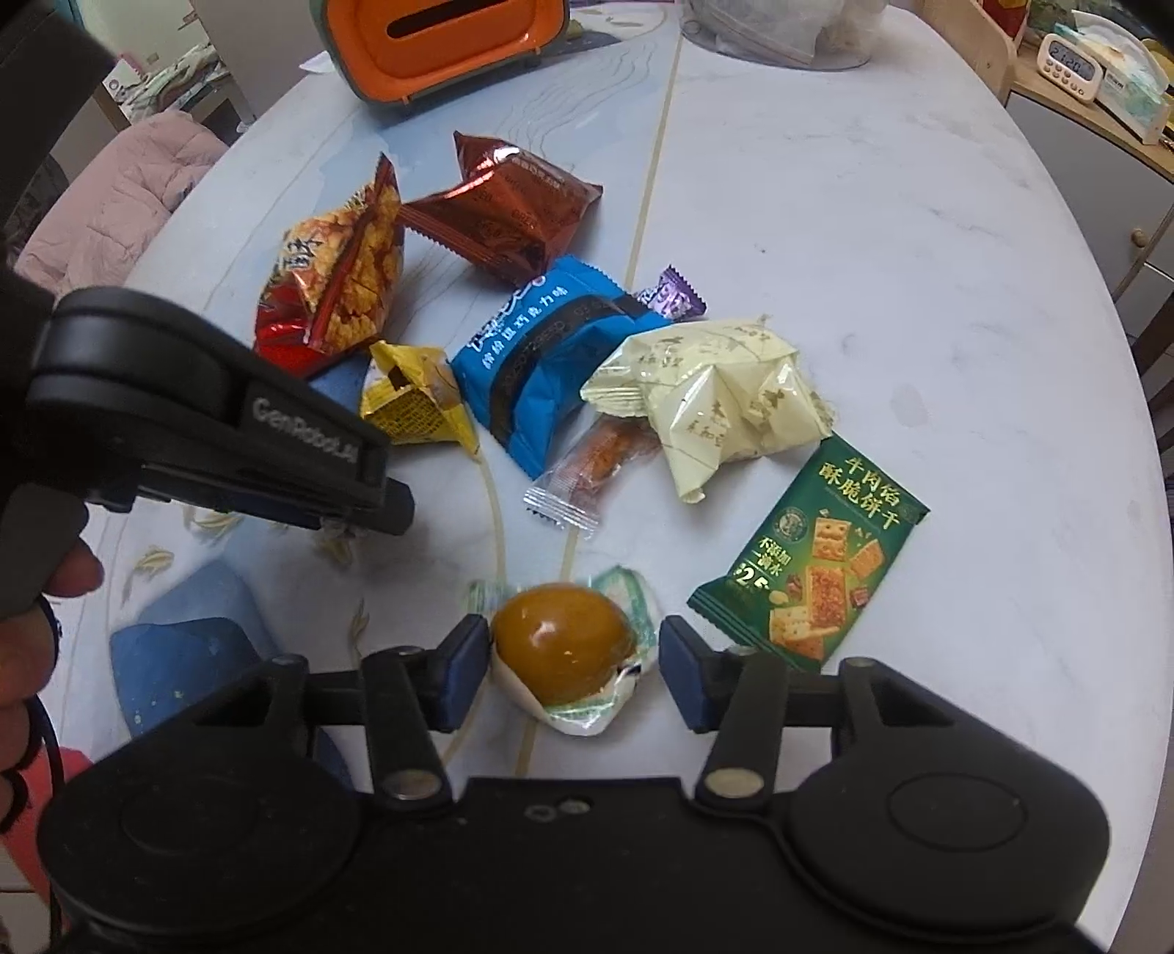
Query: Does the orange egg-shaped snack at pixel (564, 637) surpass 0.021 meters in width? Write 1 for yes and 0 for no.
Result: 1
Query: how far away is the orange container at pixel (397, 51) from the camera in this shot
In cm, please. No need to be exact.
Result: about 29 centimeters
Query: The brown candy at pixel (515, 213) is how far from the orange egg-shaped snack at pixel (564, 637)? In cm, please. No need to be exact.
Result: about 18 centimeters
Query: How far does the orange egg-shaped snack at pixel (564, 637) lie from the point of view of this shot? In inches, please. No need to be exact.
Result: about 5 inches
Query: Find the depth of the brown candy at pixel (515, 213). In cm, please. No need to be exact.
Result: about 22 centimeters
